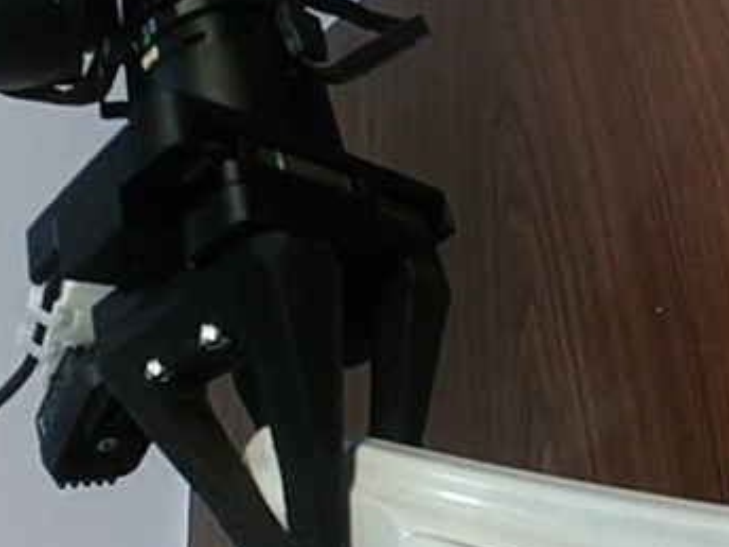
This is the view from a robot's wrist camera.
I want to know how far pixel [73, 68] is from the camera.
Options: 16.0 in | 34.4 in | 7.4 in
7.4 in
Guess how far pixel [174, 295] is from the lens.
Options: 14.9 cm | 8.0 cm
14.9 cm
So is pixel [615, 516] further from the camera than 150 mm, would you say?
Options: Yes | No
No
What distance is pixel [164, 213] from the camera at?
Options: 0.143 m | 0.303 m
0.143 m
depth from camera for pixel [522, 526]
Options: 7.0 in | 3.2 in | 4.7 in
4.7 in
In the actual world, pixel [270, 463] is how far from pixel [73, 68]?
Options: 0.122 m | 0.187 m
0.122 m
